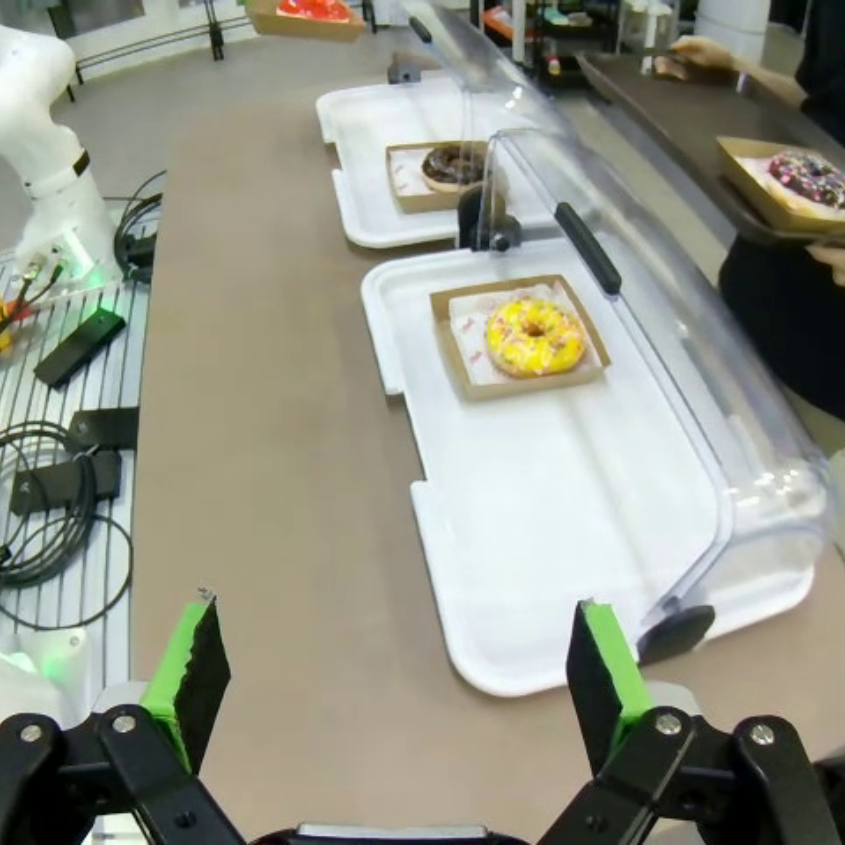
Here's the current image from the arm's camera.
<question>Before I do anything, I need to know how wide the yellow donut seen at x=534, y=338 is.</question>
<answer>Somewhere near 9.3cm.</answer>
